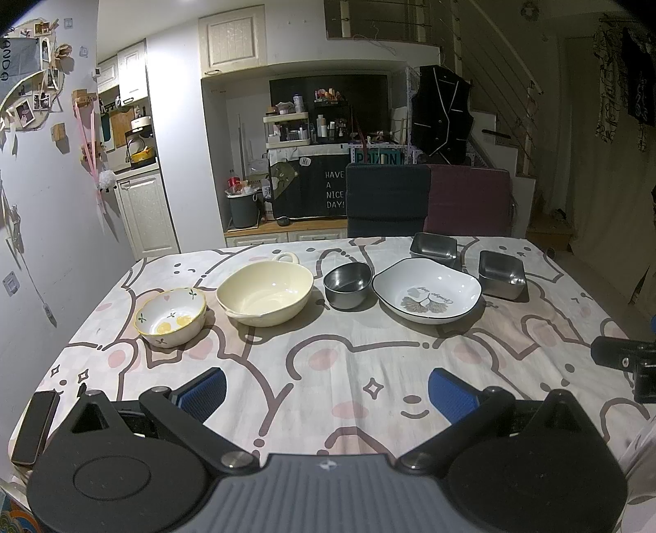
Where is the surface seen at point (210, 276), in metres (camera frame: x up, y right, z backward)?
(0.054, -0.281, -0.702)

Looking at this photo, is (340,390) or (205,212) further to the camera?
(205,212)

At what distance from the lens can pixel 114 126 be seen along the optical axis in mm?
2072

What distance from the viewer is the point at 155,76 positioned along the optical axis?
154.4cm

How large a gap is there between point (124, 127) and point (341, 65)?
205.2cm

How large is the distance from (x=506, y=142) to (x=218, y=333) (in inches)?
97.88

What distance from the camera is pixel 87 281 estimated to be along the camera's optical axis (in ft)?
2.920

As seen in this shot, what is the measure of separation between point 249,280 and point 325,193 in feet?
6.040

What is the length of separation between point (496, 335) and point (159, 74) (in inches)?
99.63

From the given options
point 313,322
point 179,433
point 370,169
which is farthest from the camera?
point 370,169

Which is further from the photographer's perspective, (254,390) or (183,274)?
(183,274)

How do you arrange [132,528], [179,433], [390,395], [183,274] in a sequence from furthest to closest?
1. [183,274]
2. [390,395]
3. [179,433]
4. [132,528]

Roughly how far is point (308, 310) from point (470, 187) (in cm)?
187.8

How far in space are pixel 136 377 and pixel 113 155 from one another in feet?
9.772

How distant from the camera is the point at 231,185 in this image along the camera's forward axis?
227.4 cm

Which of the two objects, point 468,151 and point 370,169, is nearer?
point 370,169

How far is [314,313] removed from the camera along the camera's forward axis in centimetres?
56.1

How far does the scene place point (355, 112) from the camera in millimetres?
2145

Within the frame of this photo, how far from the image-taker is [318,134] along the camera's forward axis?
6.770ft

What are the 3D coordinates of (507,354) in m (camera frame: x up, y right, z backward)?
(-0.090, 0.295, -0.435)

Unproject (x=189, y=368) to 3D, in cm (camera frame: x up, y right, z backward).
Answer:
(-11.1, -22.3, -45.3)

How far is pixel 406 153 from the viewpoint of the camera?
2010mm

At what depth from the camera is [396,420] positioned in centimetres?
36.3
